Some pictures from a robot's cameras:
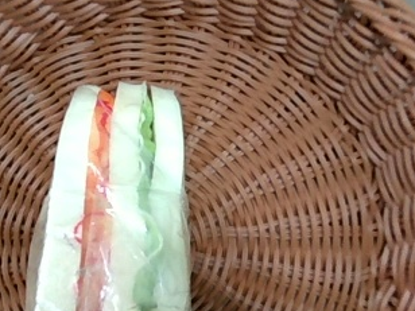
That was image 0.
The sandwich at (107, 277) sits 6.3 inches from the camera.
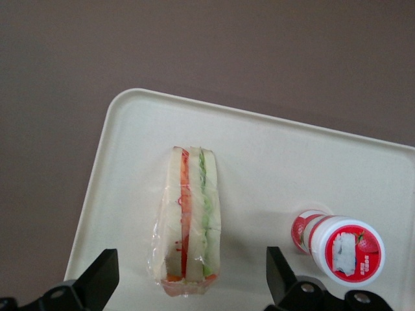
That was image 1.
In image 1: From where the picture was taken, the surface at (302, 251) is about 10.8 inches away.
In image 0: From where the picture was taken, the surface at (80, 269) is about 6.3 inches away.
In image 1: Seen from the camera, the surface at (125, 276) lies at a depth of 10.7 inches.
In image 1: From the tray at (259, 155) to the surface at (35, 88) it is 10.8 inches.
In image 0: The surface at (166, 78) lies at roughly 9.7 inches from the camera.
